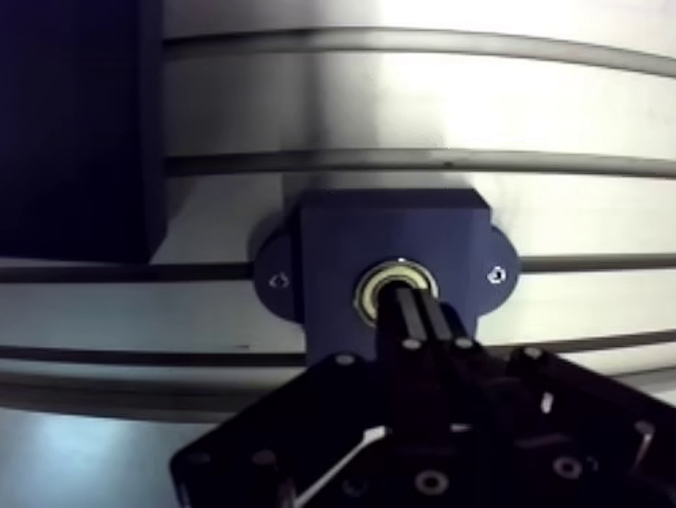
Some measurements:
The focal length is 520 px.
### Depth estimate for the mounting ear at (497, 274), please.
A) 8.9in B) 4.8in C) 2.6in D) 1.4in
A) 8.9in

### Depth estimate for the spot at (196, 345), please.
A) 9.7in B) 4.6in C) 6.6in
A) 9.7in

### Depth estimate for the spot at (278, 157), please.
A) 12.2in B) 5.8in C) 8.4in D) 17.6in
C) 8.4in

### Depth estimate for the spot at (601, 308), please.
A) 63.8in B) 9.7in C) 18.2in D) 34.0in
B) 9.7in

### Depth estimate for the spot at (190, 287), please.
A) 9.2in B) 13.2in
A) 9.2in

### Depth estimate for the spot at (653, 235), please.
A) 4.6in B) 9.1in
B) 9.1in

